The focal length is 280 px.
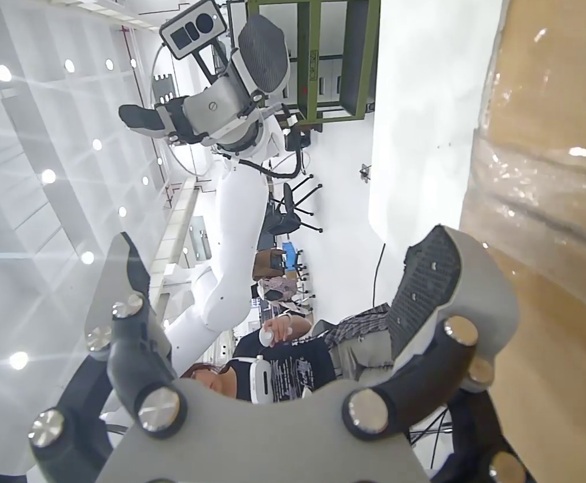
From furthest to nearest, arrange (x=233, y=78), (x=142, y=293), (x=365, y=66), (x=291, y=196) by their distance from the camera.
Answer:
1. (x=291, y=196)
2. (x=365, y=66)
3. (x=233, y=78)
4. (x=142, y=293)

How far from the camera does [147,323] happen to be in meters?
0.08

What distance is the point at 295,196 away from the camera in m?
3.82

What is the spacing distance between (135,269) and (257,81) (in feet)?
0.60

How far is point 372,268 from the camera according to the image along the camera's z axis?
2.24m

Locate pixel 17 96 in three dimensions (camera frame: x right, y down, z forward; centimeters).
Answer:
(-390.3, -203.3, 329.8)

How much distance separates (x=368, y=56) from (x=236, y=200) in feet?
5.11

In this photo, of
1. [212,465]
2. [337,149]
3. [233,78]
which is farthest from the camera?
[337,149]

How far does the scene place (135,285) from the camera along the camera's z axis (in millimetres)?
95

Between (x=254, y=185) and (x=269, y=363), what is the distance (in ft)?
3.15

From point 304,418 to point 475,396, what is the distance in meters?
0.05

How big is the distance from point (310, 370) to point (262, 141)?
3.342ft

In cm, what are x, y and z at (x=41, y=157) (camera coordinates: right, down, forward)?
(-388.4, -127.9, 378.8)

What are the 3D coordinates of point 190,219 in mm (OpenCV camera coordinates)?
(-2203, -441, 5705)

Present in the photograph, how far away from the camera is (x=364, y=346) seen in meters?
1.01

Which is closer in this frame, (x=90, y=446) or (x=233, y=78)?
(x=90, y=446)

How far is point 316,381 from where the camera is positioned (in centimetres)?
108.6

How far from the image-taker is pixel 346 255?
271.1cm

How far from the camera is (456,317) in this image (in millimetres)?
73

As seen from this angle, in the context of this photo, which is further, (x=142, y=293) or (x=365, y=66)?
(x=365, y=66)

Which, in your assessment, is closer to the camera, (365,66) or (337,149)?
(365,66)

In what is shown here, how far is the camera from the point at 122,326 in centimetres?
7.8

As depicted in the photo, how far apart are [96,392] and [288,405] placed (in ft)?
0.18
